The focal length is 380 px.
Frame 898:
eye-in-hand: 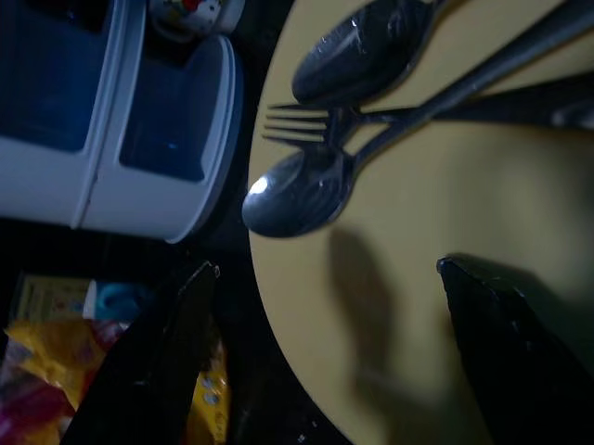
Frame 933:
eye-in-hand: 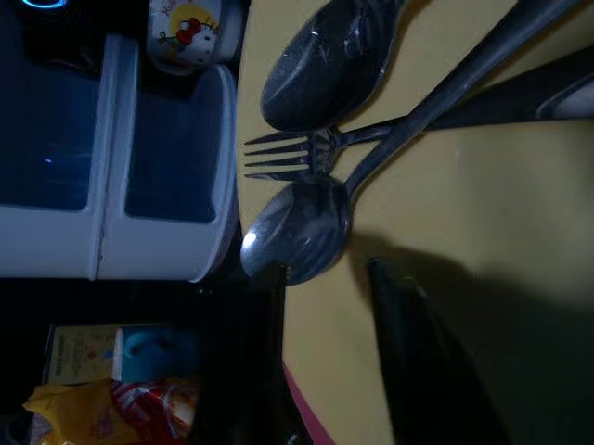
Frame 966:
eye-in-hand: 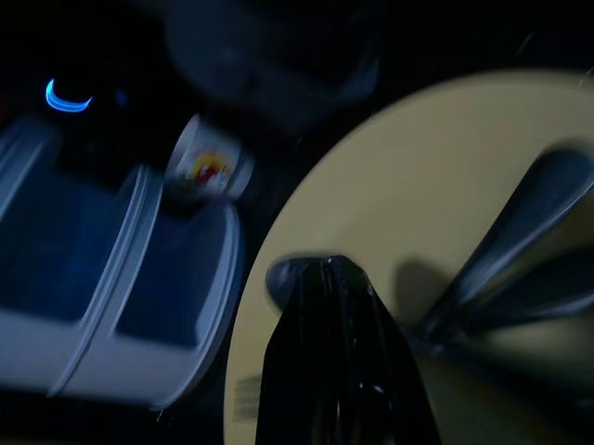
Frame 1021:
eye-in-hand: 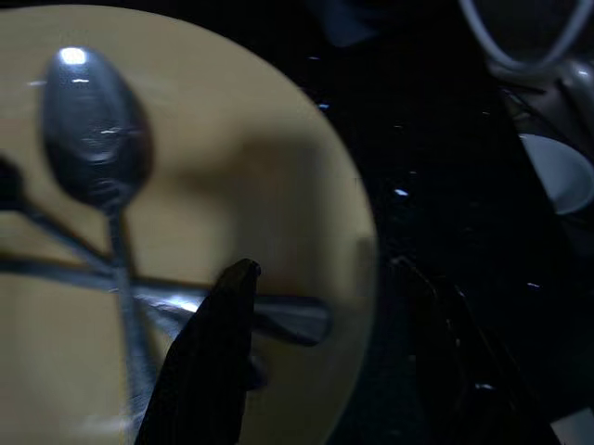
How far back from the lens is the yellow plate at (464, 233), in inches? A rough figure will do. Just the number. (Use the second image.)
4
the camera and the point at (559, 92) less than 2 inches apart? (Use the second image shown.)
No
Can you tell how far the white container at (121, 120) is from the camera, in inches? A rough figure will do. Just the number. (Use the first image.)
11
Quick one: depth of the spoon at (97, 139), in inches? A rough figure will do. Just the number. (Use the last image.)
6
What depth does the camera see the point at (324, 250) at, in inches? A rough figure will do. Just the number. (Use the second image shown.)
6
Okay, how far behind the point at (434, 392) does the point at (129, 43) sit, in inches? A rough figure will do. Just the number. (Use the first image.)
7
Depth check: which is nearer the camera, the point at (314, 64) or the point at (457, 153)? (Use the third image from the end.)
point at (457, 153)
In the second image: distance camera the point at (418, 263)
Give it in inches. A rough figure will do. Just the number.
4
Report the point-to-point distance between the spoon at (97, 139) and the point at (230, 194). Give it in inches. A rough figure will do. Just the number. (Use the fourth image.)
2
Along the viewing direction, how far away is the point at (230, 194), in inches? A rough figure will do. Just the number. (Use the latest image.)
7
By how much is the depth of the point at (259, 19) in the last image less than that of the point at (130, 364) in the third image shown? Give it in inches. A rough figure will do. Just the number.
3
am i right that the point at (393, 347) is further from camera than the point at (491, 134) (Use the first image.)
Yes
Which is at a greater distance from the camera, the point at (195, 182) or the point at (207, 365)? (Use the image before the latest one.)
point at (195, 182)
